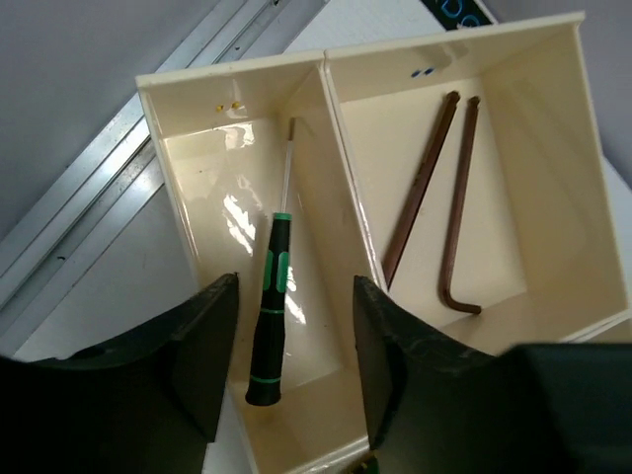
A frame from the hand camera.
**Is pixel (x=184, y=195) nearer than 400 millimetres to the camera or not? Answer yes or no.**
yes

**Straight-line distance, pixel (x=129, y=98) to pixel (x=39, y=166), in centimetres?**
6.4 centimetres

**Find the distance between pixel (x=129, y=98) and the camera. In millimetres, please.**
229 millimetres

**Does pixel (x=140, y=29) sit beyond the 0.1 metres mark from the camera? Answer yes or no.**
yes

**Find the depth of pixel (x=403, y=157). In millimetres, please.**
250 millimetres

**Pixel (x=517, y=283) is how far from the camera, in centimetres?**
27.9 centimetres

